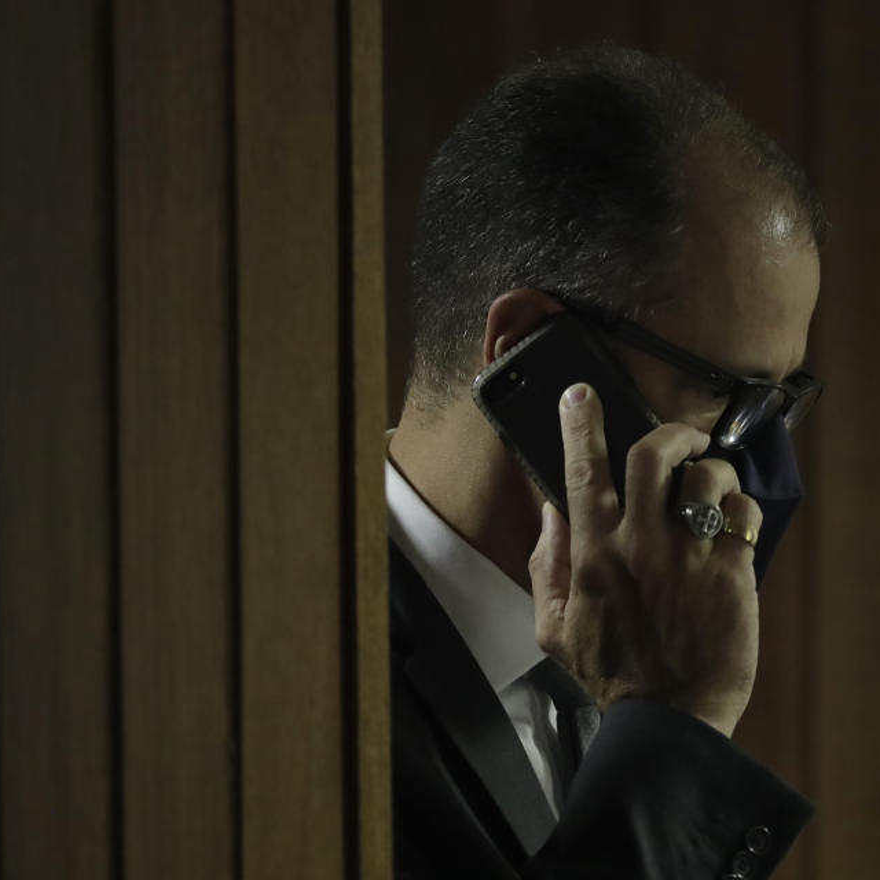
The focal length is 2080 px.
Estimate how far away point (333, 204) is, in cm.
63.0
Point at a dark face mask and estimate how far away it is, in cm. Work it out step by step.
Position in the image: (767, 487)
Endpoints: (761, 587), (765, 429)
Apparent size = √((765 − 761)² + (587 − 429)²) = 158 px
True size ≈ 7.5 cm
Depth = focal length × true size / apparent size = 2080 × 7.5 / 158 = 98.7 cm
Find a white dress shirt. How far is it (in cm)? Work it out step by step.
Position in the image: (480, 619)
Endpoints: (389, 462), (557, 814)
Apparent size = √((557 − 389)² + (814 − 462)²) = 390 px
True size ≈ 18.3 cm
Depth = focal length × true size / apparent size = 2080 × 18.3 / 390 = 97.6 cm
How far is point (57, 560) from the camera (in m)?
0.608
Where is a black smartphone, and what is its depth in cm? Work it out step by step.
Position in the image: (541, 393)
Endpoints: (513, 347), (623, 503)
Apparent size = √((623 − 513)² + (503 − 347)²) = 191 px
True size ≈ 8.7 cm
Depth = focal length × true size / apparent size = 2080 × 8.7 / 191 = 94.7 cm
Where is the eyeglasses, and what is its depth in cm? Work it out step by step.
Position in the image: (722, 382)
Endpoints: (557, 297), (799, 421)
Apparent size = √((799 − 557)² + (421 − 297)²) = 272 px
True size ≈ 12.7 cm
Depth = focal length × true size / apparent size = 2080 × 12.7 / 272 = 97.1 cm
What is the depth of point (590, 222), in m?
0.989
